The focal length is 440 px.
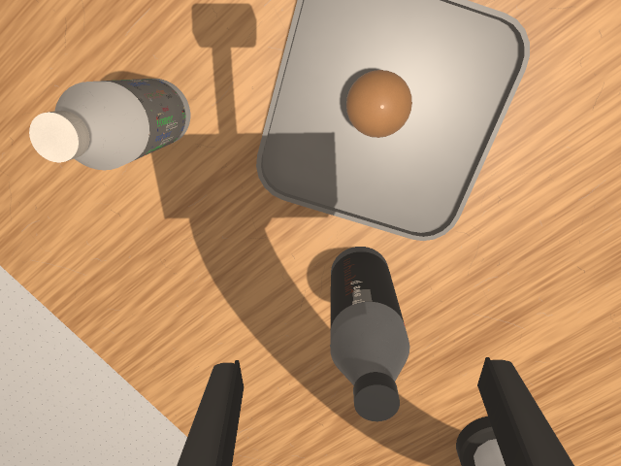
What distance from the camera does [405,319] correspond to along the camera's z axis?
0.495 m

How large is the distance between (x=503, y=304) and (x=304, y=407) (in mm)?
264

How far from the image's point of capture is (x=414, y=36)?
1.289 ft

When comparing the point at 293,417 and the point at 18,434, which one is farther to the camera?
the point at 18,434

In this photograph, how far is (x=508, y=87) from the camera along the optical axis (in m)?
0.400

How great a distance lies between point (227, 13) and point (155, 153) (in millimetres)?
150

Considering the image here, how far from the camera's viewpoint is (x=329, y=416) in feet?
1.795

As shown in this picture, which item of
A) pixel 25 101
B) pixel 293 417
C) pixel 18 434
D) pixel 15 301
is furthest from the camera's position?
pixel 18 434

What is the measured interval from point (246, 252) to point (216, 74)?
0.182 metres

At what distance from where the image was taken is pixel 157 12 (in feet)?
1.308

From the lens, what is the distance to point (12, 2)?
1.318 ft

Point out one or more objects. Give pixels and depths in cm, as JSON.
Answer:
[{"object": "bottle", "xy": [367, 331], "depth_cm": 32.7}, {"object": "tray", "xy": [441, 131], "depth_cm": 42.0}, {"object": "ball", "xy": [378, 103], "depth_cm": 36.0}]

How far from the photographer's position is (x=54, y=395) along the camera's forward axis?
155.3cm

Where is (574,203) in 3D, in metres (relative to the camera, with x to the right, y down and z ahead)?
(0.263, -0.029, 0.441)

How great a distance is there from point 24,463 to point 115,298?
165.5 cm

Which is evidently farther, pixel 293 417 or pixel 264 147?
pixel 293 417

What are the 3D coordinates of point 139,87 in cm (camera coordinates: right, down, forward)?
(-13.3, -11.3, 34.4)

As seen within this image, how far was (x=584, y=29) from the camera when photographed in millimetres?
387
